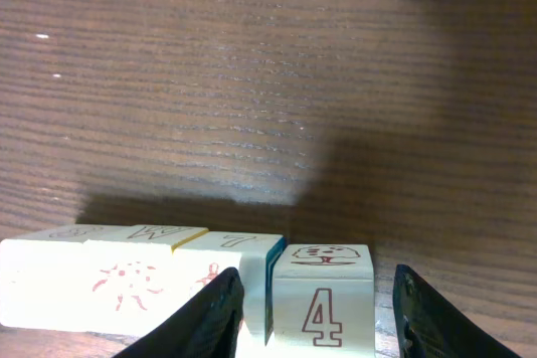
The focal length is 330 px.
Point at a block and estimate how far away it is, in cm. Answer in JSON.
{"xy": [322, 278], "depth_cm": 9.5}
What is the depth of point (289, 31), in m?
0.126
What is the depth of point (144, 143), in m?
0.133
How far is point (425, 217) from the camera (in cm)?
12.2
